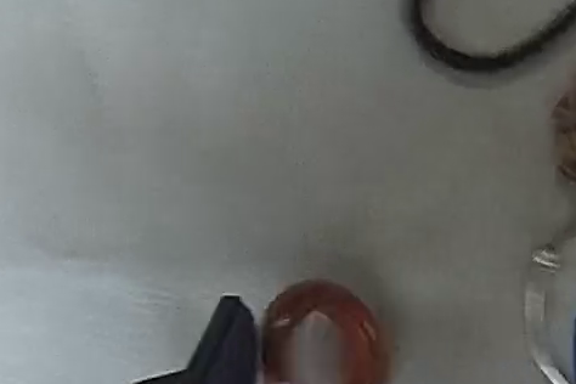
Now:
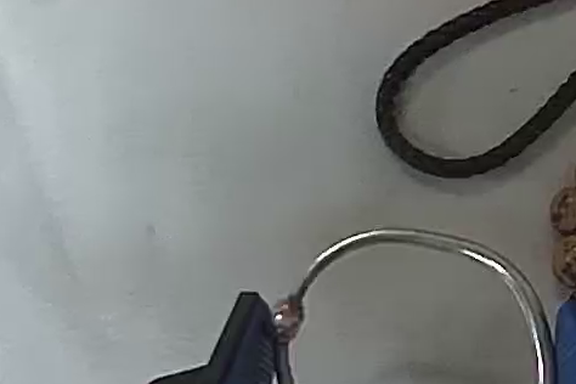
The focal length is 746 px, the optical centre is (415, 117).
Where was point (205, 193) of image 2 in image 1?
[238, 60]
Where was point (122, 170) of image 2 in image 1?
[158, 32]
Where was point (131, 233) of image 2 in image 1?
[164, 90]
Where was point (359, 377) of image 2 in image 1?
[372, 241]
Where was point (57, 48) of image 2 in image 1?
out of view
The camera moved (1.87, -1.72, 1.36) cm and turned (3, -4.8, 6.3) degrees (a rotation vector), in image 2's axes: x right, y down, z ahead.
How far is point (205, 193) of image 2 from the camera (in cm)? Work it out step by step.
In image 1: (238, 60)
Lens distortion: too large to triangulate
Estimated depth ≈ 15.9 cm
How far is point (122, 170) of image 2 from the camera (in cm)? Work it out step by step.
In image 1: (158, 32)
Lens distortion: too large to triangulate
Estimated depth ≈ 15.9 cm
